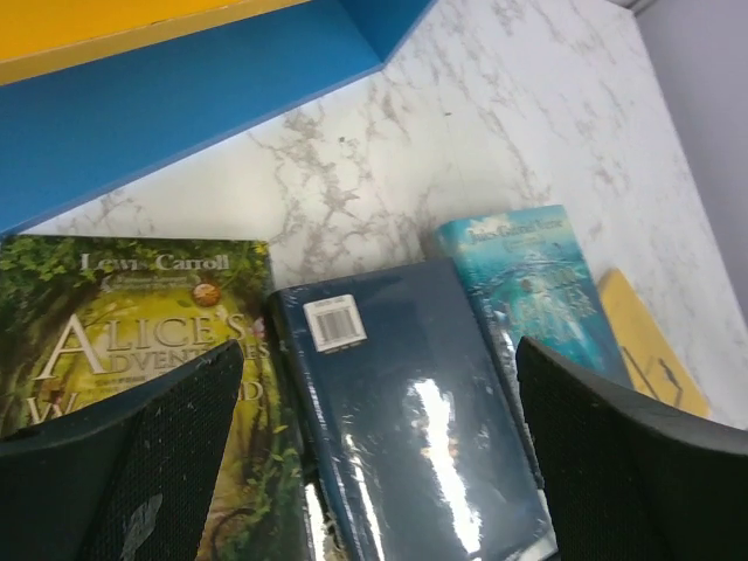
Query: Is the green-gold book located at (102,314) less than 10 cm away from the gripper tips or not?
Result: No
